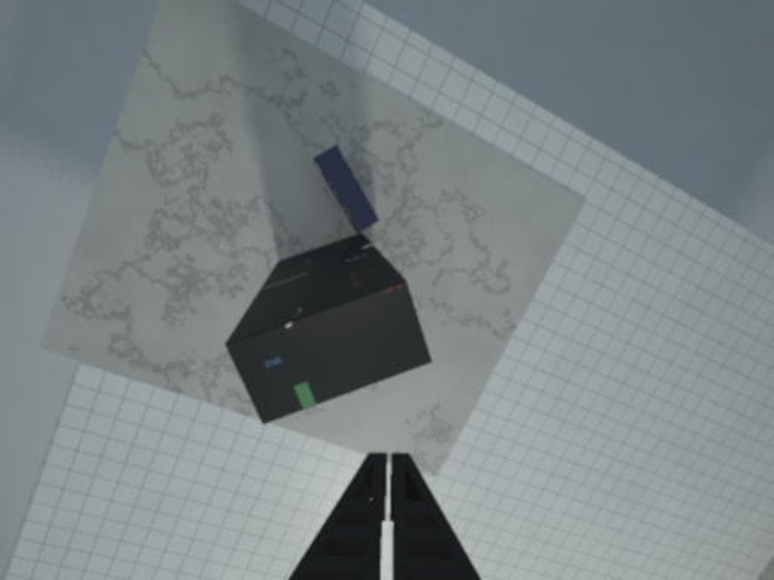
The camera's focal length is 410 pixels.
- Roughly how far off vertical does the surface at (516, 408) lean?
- 90 deg
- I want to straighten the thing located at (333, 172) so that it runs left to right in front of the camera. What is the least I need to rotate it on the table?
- 60 deg
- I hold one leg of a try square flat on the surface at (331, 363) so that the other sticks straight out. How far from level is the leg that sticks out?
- 90 deg
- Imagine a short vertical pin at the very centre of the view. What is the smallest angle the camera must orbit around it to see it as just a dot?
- 16 deg
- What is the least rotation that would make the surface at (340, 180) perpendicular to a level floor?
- 90 deg
